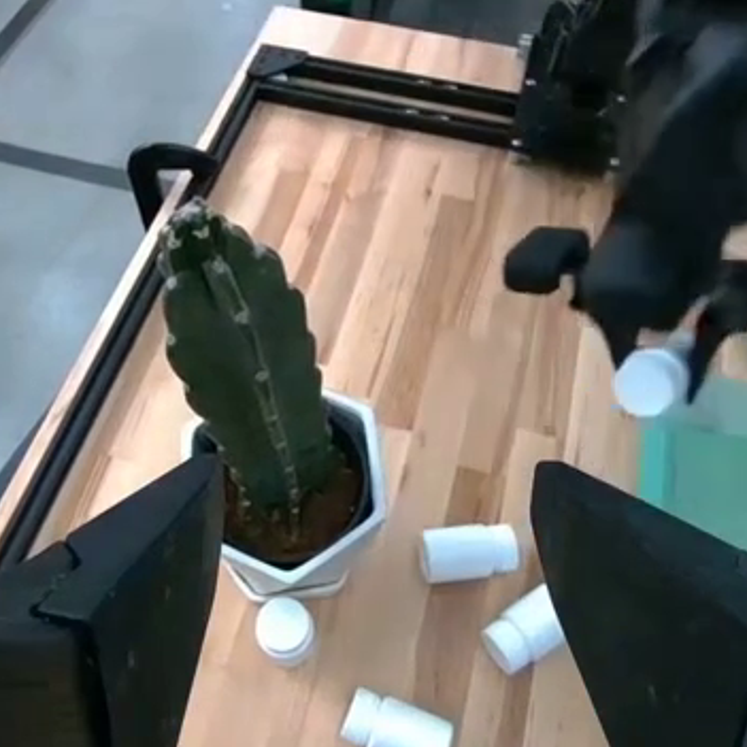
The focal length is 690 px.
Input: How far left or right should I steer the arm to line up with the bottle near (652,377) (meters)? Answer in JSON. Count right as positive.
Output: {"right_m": 0.186}
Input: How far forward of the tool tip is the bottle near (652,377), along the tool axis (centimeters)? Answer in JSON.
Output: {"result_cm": 29.4}
